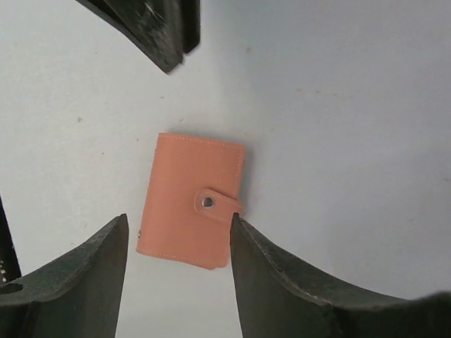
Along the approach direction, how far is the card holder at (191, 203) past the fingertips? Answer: 3 inches
